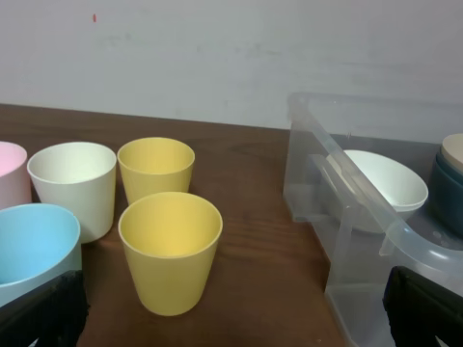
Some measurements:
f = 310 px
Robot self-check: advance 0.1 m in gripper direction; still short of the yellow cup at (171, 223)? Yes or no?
yes
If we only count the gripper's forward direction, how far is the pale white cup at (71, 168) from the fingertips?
I'd say 0.223 m.
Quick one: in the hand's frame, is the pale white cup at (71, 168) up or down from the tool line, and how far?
It's 0.065 m down.
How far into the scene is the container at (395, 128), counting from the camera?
Approximately 0.401 m.
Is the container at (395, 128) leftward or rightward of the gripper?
Going by the photo, right.
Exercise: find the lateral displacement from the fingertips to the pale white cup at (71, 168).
0.164 m to the left, more or less.
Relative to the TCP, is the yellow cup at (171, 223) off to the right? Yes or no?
no
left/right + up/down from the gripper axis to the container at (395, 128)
Aligning the claw with the container at (395, 128) in the tool frame takes 0.214 m to the right and 0.052 m down.
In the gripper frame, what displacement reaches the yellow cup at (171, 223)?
You'd move 0.051 m to the left, 0.086 m down and 0.155 m forward.
